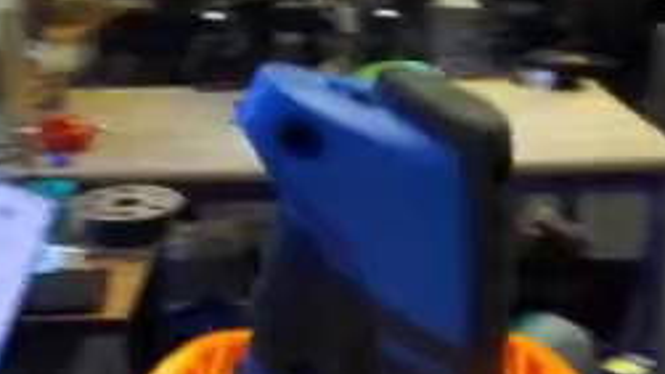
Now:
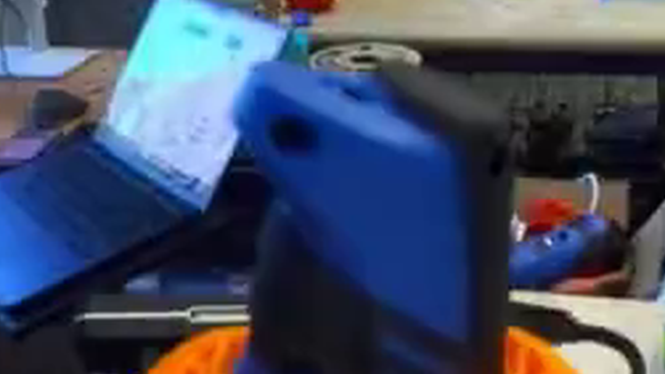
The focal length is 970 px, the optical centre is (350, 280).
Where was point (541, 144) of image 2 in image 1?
hidden
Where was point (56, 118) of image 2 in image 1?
out of view
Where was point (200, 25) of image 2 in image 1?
out of view
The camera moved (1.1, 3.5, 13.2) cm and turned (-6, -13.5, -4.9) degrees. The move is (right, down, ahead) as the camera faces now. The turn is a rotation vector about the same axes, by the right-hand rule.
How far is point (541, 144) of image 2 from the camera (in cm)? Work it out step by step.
Same point in image 1: hidden, so can't triangulate
Estimated depth ≈ 360.9 cm
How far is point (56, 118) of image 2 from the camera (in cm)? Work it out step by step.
Same point in image 1: out of view, so can't triangulate
Estimated depth ≈ 172.4 cm
